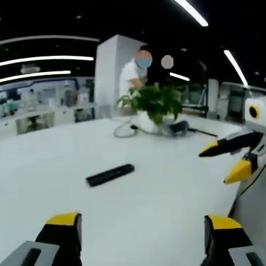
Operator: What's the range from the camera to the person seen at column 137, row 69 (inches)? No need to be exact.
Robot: The depth is 65 in.
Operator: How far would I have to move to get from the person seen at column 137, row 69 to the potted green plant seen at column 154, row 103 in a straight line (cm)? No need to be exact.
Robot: About 110 cm apart.
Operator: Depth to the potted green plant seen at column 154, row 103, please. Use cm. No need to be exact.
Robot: About 74 cm from the camera.
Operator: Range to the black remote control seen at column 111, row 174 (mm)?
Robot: Estimated at 390 mm.
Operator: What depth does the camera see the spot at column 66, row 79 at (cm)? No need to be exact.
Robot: It's roughly 375 cm from the lens.
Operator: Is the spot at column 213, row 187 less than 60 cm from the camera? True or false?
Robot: True.
